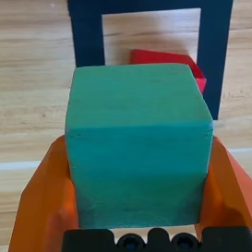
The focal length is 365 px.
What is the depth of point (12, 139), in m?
0.27
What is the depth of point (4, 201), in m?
0.30
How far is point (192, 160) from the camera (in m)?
0.11
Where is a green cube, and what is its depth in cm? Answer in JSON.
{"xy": [139, 140], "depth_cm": 10.3}
